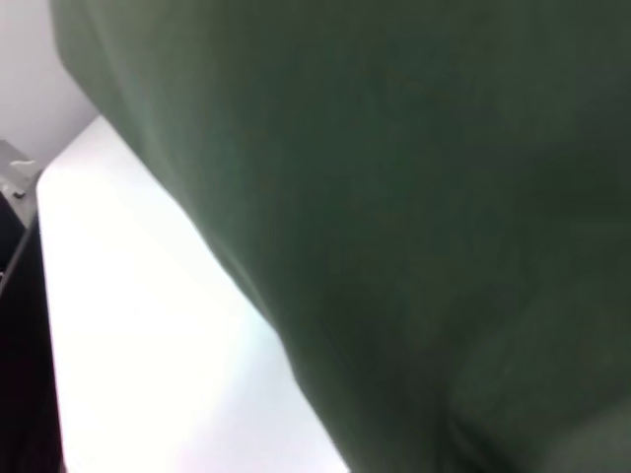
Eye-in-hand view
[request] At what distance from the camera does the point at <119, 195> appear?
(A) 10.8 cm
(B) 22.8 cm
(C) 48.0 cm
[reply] C
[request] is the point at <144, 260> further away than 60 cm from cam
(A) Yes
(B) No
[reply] B
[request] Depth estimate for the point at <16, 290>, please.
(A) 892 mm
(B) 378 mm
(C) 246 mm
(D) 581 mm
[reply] D
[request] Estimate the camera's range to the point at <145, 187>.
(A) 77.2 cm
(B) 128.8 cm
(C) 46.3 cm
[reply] C
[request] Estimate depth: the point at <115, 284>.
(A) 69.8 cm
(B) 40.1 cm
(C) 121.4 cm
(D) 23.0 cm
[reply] B
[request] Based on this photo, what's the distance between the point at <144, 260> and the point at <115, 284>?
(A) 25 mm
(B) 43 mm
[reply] A
